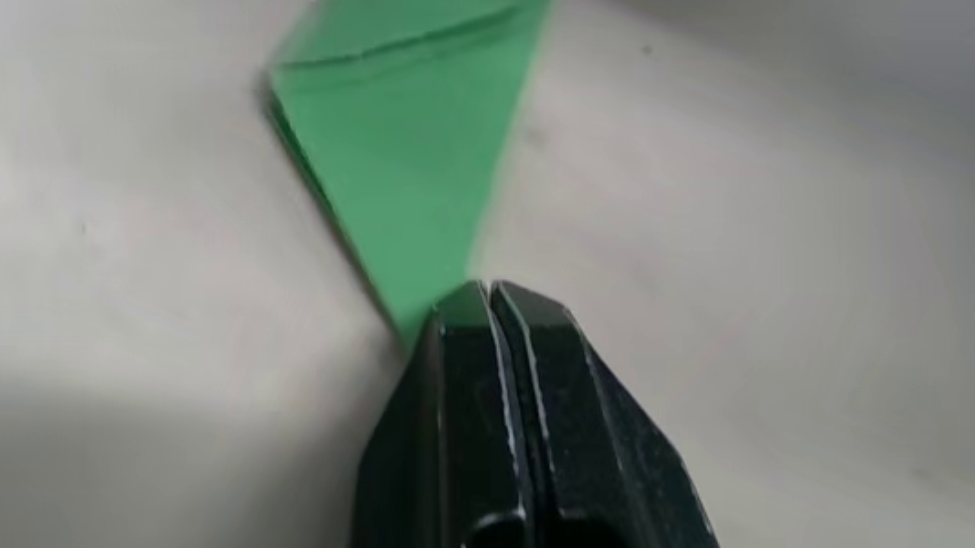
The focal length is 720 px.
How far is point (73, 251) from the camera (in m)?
0.093
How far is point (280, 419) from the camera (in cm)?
8.8
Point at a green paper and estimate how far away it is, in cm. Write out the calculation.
Location: (398, 81)
Edges: (290, 42), (514, 109)
Size in pixels = sqrt((514 - 290)**2 + (109 - 42)**2) = 234 px
Real size ~ 3.7 cm
Depth = focal length * real size / size in pixels = 720 * 3.7 / 234 = 11.4 cm
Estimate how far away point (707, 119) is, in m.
0.120
